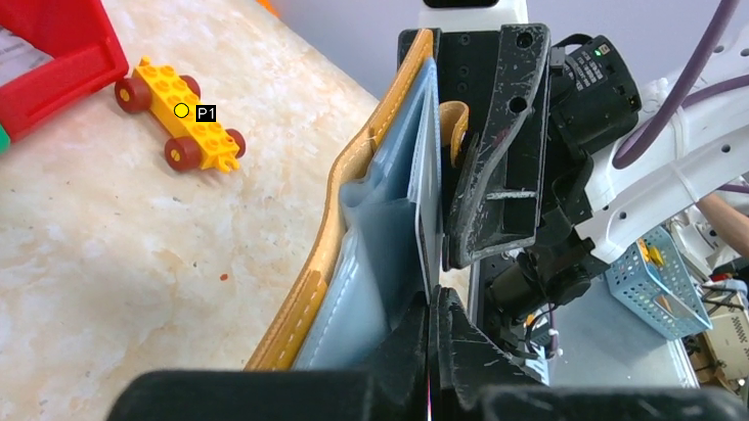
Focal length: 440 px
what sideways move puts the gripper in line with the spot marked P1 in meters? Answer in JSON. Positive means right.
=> {"right_m": -0.210}
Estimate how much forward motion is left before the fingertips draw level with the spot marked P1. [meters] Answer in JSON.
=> {"value_m": 0.231}
